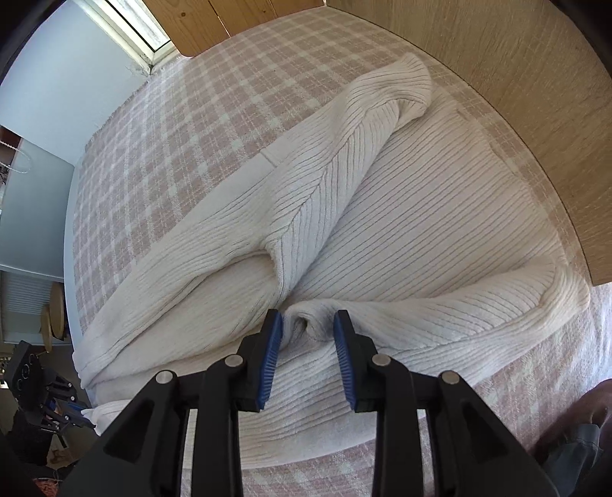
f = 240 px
From the lens, point [257, 118] is about 0.189 m away.
From the lens, point [320, 376] is about 0.120 m away.
From the lens, the sweater at [421, 229] is about 0.129 m away.
From the lens, point [439, 400] is about 0.055 m away.
From the lens, point [466, 158] is about 0.129 m away.
From the lens, point [218, 129] is about 0.199 m away.
Along the camera's viewing axis, point [256, 366] is 0.074 m out.
Point [232, 381] has a depth from the camera of 0.066 m.
